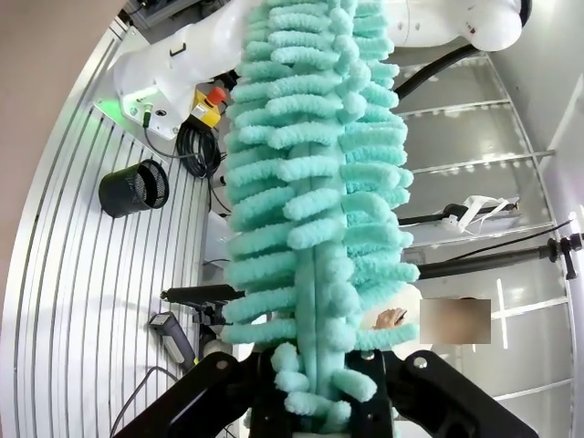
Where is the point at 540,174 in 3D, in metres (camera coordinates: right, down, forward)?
(2.011, -0.398, 2.119)

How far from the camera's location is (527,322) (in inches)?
71.53

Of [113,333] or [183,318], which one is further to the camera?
[183,318]

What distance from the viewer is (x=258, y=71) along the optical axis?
112 millimetres

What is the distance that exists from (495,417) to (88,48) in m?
0.502

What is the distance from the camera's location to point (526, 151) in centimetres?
222.1

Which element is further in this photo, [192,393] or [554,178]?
[554,178]

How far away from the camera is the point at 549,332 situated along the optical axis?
5.639ft

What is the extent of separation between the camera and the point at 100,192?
498 millimetres

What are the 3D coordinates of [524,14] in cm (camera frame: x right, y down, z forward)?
(36.2, -32.7, 34.4)

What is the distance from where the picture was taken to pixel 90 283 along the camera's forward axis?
1.508 feet

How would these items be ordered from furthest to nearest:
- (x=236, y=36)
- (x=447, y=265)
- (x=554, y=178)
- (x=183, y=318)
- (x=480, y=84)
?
(x=480, y=84) > (x=554, y=178) > (x=183, y=318) > (x=236, y=36) > (x=447, y=265)

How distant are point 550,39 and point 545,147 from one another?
926mm

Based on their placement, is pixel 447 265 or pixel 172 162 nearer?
pixel 447 265

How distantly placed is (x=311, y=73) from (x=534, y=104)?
3.004 metres

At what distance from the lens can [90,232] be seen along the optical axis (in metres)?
0.475

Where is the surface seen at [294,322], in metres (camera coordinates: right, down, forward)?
(0.001, 0.030, 0.096)

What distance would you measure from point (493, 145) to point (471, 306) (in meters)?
1.791

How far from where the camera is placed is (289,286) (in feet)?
0.334

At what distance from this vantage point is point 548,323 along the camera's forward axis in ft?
5.716

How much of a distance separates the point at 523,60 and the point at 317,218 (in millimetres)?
3090

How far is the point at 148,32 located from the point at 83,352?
1862mm

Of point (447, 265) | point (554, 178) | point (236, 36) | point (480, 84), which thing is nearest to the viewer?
point (447, 265)
